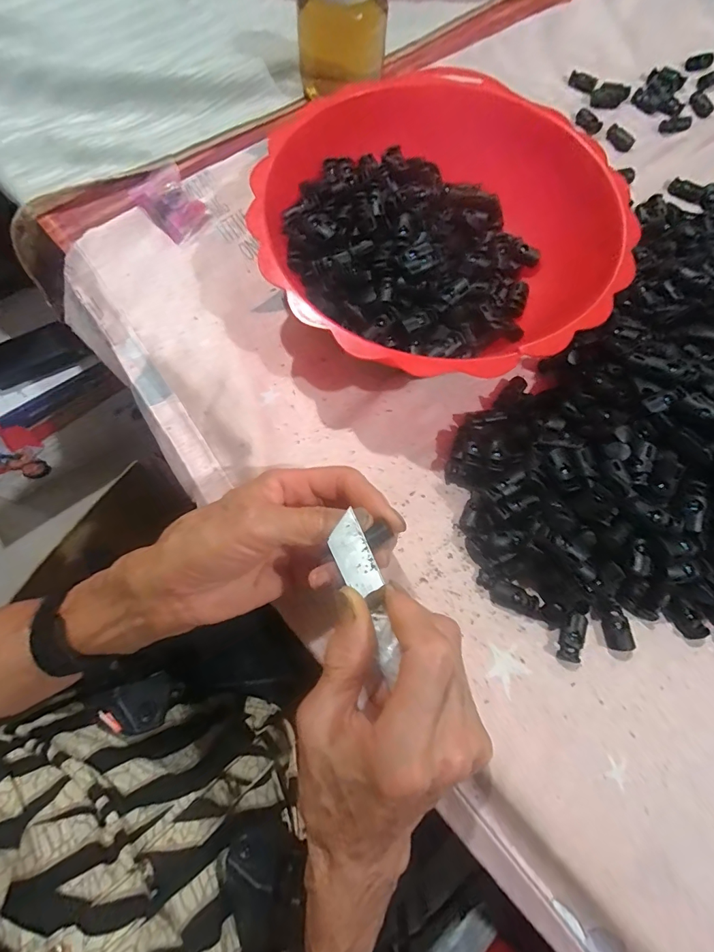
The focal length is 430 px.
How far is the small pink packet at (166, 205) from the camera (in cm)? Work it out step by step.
Opposite edges: (148, 177), (193, 235)
Physical size ≈ 6.0 cm
Size in pixels = √((193 - 148)² + (235 - 177)²) = 73 px
Depth = focal length · physical size / size in pixels = 430 · 6.0 / 73 = 35.3 cm
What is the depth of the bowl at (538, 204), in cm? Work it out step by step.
Opposite edges: (245, 221), (636, 221)
Physical size ≈ 28.1 cm
Size in pixels = 636 - 245 = 391 px
Depth = focal length · physical size / size in pixels = 430 · 28.1 / 391 = 30.9 cm
